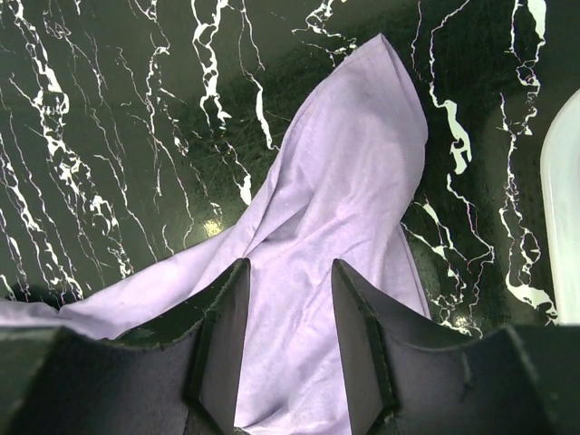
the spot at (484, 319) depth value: 27.5 cm
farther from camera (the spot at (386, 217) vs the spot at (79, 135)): the spot at (79, 135)
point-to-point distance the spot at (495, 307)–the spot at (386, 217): 11.0 cm
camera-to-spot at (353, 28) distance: 25.5 cm
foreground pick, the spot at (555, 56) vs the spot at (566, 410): the spot at (566, 410)
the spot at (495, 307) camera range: 27.0 cm
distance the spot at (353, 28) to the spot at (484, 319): 24.1 cm
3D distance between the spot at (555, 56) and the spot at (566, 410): 26.2 cm
